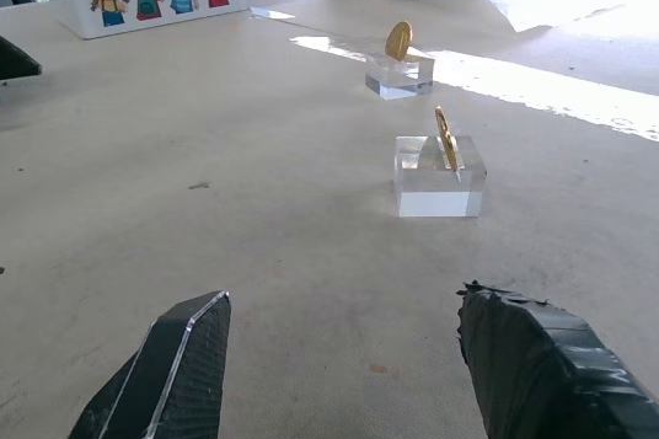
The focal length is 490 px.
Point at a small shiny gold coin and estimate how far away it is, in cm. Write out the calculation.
Location: (398, 41)
Edge pixels: (392, 56), (406, 22)
Span in the image = √((406 − 392)² + (56 − 22)²) = 37 px
True span ≈ 1.9 cm
Distance = focal length × true span ÷ span in the image = 490 × 1.9 ÷ 37 = 25.2 cm
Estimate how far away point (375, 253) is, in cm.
16.1
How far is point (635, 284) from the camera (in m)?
0.141
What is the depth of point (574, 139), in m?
0.216
